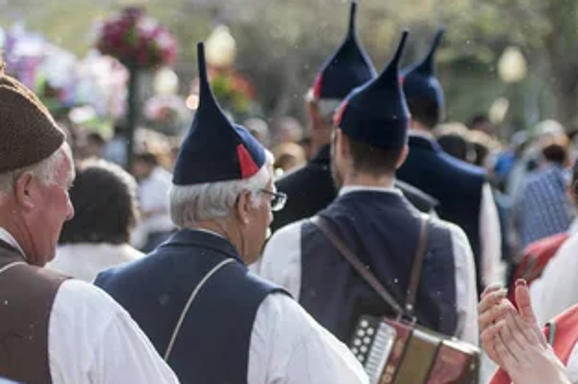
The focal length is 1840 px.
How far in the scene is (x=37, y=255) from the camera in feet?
12.4

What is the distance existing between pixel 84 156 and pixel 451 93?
46.3 m

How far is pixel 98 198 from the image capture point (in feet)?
21.2

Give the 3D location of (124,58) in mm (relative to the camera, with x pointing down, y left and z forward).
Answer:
(-1229, 1508, 17091)

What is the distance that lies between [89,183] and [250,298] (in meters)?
2.27

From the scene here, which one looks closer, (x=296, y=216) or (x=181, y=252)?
(x=181, y=252)

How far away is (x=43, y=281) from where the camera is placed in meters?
3.56

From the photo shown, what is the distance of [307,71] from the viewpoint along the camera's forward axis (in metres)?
54.4

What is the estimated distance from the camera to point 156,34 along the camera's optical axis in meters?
17.2

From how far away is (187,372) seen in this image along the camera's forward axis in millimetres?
4366

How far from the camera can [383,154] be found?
5896 mm

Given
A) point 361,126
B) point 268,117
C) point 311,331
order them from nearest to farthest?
point 311,331 < point 361,126 < point 268,117

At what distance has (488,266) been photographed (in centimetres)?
818

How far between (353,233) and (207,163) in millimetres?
1226

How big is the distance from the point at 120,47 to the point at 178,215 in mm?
12529

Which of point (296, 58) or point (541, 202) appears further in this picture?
point (296, 58)

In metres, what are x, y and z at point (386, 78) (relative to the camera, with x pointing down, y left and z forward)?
(-0.37, -0.32, 5.96)

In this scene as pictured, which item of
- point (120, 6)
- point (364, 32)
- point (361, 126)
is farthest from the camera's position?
point (364, 32)

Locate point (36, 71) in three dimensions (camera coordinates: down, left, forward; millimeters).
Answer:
(-1140, 2387, 17607)

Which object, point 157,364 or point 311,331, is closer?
point 157,364

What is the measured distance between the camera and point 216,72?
2687cm

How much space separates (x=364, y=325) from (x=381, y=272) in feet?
0.65

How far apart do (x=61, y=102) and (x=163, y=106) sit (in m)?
10.6
